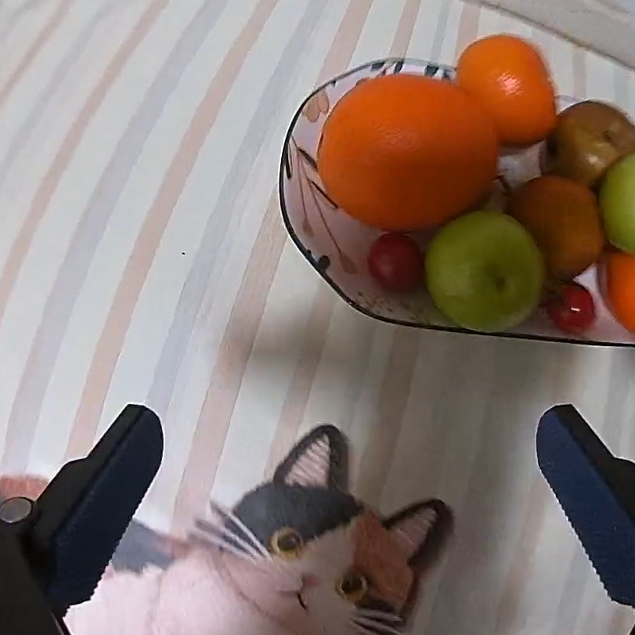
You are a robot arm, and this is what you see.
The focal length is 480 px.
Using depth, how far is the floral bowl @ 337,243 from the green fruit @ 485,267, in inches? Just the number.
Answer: 3.2
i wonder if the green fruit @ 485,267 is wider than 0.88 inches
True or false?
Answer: true
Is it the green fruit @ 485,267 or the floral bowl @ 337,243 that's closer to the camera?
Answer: green fruit
